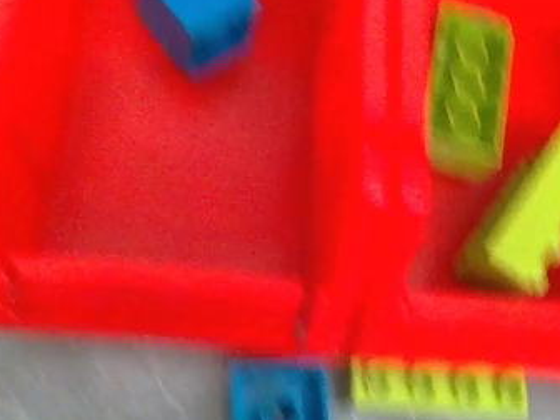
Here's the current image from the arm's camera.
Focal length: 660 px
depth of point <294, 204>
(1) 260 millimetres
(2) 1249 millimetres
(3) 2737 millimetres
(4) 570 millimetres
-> 1
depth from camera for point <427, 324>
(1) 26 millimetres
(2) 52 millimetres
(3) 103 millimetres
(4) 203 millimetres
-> 4
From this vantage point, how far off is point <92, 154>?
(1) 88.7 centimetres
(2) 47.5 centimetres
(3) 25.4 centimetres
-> 3
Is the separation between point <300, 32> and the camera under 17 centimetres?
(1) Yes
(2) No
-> 2
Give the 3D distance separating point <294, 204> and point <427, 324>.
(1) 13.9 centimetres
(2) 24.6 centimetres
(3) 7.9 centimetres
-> 3
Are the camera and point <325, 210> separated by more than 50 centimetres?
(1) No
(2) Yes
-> 1
